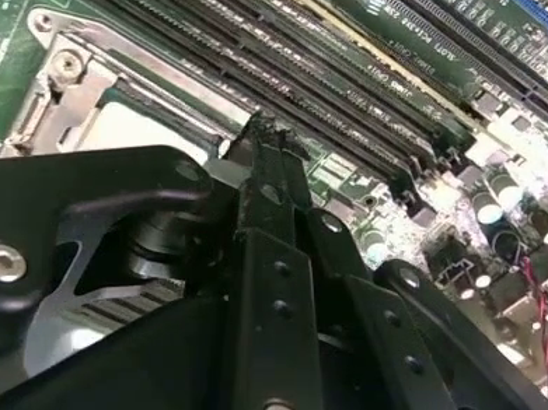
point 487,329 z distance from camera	21.8cm
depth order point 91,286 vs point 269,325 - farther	point 91,286
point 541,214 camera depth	20.8cm
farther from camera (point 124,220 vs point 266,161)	point 266,161
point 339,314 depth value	10.0cm
